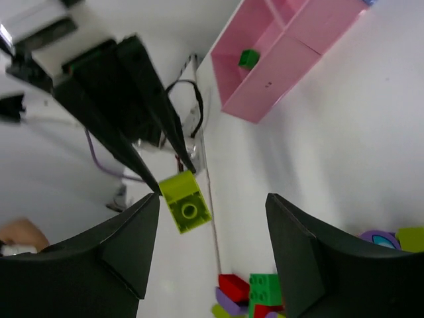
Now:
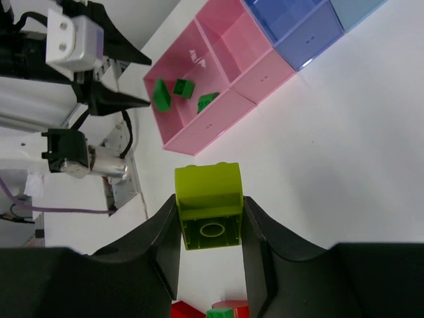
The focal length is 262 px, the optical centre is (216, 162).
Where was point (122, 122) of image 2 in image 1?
[196, 105]
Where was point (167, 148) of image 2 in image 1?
[226, 111]
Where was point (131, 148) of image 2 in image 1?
[201, 128]
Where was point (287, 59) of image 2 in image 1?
out of view
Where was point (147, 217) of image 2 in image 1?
[210, 192]
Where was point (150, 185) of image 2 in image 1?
[215, 161]
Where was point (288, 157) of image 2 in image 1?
[356, 103]
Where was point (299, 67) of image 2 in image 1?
[372, 0]
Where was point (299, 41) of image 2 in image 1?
out of view
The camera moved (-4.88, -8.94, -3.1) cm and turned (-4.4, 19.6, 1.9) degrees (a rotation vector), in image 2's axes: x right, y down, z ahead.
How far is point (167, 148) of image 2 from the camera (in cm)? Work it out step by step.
Match in image 1: (226, 111)
Lens distortion: small
With the camera's turn undone = (226, 111) rotated by (4.4, -19.6, -1.9) degrees = (131, 88)
Shift in y = 88 − 148 = -60 px
Pixels from centre = 88 − 162 = -74 px
Depth = (focal length × move down − pixels from centre × move ahead) ÷ shift = (262 × (-8.94) − (-74) × (-3.1)) ÷ (-60) = (-2342.28 − 229.4) ÷ (-60) = -2571.68 ÷ (-60) = 42.9 cm
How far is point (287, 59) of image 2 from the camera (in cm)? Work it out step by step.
Match in image 1: out of view, so can't triangulate
Estimated depth ≈ 34.1 cm
